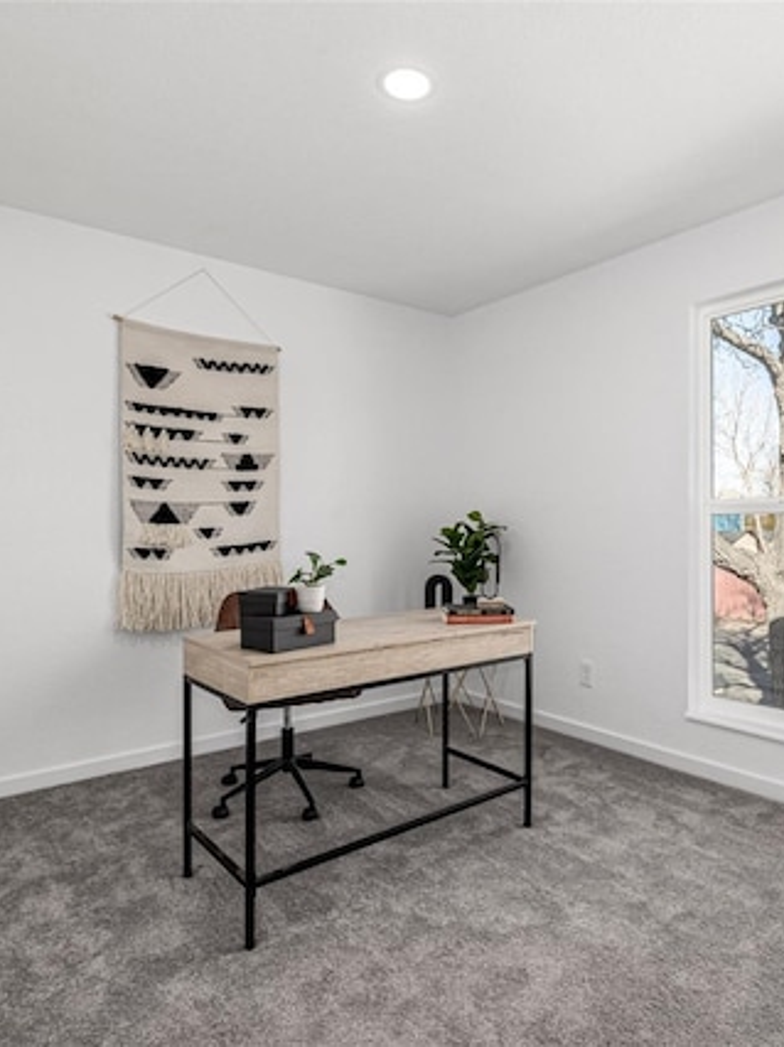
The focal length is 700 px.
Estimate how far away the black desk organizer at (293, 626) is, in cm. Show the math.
Endpoints: (239, 618), (339, 619)
Actual span ≈ 30.0 cm
Span in pixels = √((339 − 239)² + (619 − 618)²) = 100 px
Depth = focal length × actual span ÷ span in pixels = 700 × 30.0 ÷ 100 = 210.0 cm
